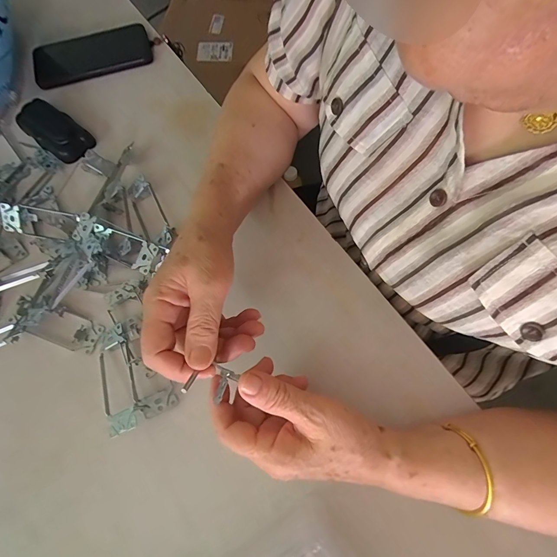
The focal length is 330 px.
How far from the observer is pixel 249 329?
29.2 centimetres

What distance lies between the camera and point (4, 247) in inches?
15.37

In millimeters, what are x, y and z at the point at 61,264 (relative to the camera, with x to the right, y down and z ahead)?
(-245, -16, 373)

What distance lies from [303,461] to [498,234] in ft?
0.666

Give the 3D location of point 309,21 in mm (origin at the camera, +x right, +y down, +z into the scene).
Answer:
(26, -218, 281)

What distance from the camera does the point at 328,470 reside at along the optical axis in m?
0.244

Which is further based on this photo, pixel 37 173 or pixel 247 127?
pixel 37 173

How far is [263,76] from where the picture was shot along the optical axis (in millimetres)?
371

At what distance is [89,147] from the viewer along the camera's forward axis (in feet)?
1.432

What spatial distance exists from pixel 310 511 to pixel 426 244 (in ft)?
0.849

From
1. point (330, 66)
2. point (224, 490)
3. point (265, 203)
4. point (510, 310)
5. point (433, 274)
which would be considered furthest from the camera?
point (265, 203)

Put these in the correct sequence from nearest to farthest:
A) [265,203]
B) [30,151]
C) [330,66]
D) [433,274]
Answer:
[433,274], [330,66], [265,203], [30,151]

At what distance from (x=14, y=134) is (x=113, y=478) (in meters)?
0.460

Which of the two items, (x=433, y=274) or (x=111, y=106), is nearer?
(x=433, y=274)

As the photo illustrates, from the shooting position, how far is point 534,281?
201 millimetres

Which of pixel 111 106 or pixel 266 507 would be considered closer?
pixel 266 507

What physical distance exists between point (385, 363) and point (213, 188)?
0.813 ft

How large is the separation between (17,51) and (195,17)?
861 mm

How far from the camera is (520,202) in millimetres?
195

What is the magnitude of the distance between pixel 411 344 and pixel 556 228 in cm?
19.5

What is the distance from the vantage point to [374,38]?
23.2cm

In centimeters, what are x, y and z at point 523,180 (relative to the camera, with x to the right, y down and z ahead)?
(14.5, -5.8, 19.7)

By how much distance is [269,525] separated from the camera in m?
0.300
